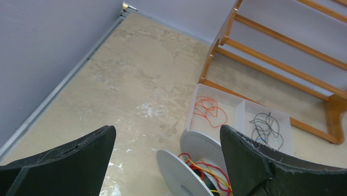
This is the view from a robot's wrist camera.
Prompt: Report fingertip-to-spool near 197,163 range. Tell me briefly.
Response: That's about 0.192 meters.

